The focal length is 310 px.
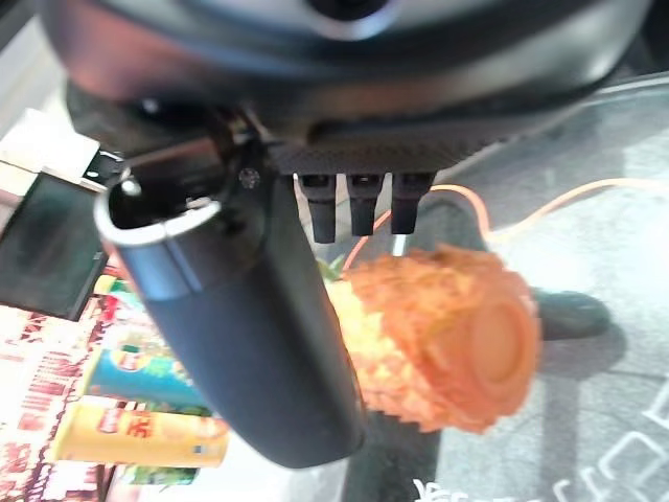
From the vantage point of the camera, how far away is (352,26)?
4.1 cm

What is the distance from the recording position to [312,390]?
82mm

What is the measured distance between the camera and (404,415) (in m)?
0.14

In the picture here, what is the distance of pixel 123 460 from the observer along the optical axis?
38.4 centimetres

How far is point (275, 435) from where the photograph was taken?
8.6 centimetres

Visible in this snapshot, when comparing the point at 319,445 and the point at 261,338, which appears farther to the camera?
the point at 319,445

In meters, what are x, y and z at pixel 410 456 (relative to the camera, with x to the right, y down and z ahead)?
(0.058, 0.146, 0.233)

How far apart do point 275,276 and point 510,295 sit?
120 mm

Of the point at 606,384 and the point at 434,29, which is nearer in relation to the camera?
the point at 434,29

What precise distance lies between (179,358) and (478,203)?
0.26m

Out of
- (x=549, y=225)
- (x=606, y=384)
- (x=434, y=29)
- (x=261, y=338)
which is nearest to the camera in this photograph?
(x=434, y=29)

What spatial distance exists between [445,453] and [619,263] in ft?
0.51

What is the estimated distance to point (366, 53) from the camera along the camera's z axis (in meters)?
0.04

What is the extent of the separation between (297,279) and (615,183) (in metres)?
0.21

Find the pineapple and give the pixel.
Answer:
(438, 346)

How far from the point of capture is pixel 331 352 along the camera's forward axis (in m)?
0.08

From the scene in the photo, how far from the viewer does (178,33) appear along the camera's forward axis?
40 millimetres

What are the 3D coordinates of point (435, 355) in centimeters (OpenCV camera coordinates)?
(4.0, 3.7, 12.3)
